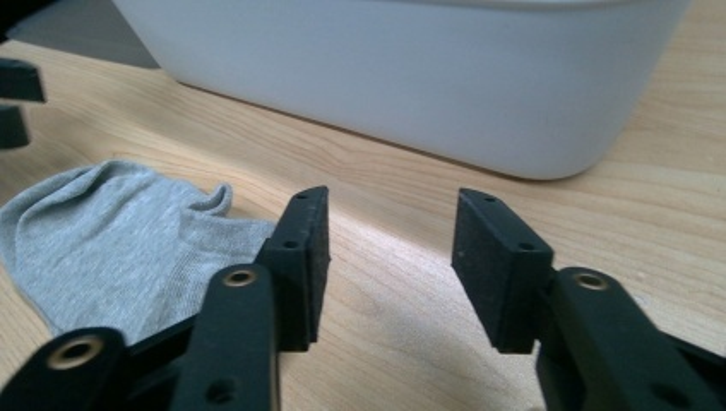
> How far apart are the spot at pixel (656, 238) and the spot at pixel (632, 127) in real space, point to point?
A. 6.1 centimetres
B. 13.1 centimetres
A.
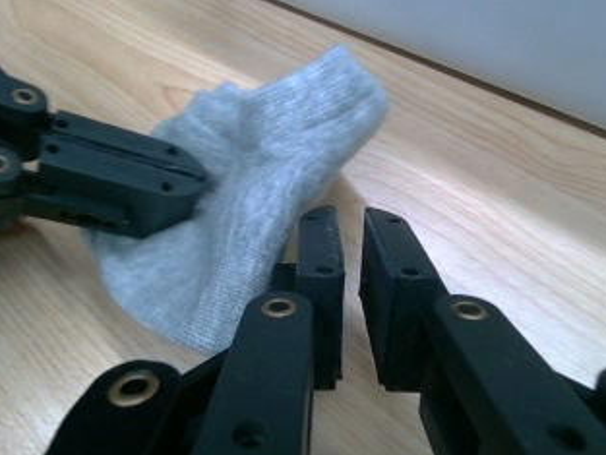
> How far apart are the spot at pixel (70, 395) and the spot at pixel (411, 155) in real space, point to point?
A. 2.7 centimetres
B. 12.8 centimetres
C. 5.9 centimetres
B.
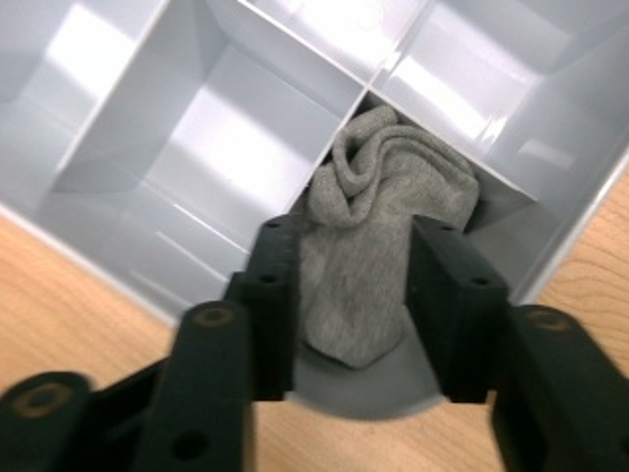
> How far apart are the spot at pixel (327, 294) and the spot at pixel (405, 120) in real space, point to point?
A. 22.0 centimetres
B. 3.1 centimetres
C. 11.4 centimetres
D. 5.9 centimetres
D.
